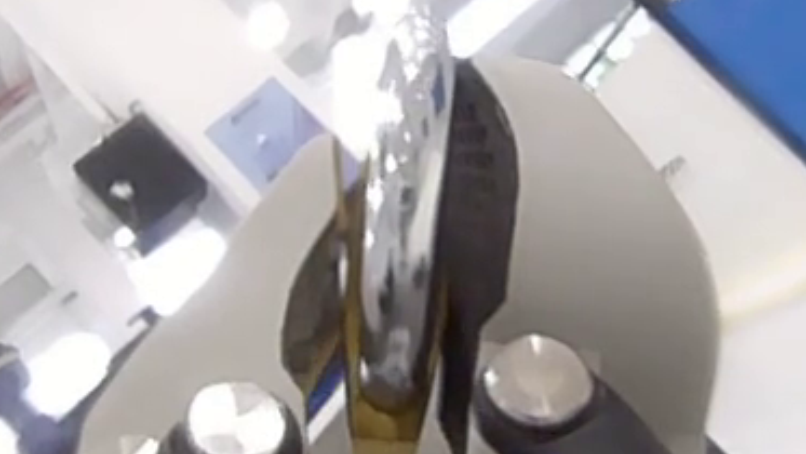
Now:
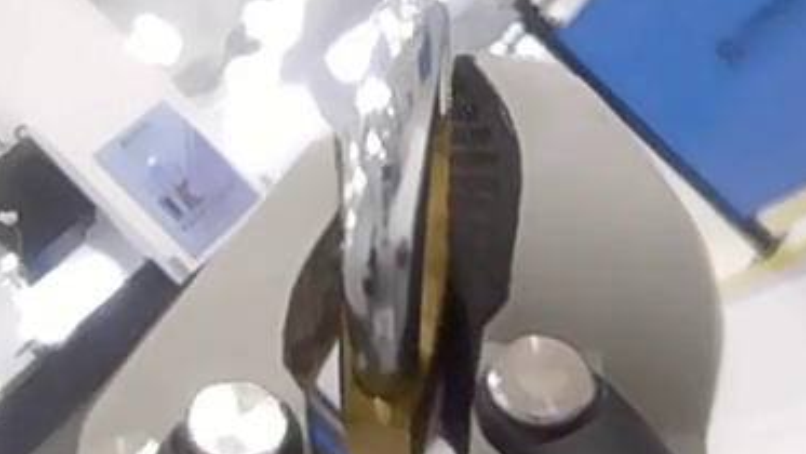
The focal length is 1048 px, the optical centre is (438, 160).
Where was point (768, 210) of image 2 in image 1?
out of view
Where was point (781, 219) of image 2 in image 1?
out of view
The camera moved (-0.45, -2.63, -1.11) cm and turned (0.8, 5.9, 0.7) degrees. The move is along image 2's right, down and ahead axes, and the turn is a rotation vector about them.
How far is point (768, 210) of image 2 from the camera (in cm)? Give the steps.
Same point in image 1: out of view, so can't triangulate
Estimated depth ≈ 339.9 cm
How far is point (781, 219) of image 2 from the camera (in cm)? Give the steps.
Same point in image 1: out of view, so can't triangulate
Estimated depth ≈ 336.9 cm
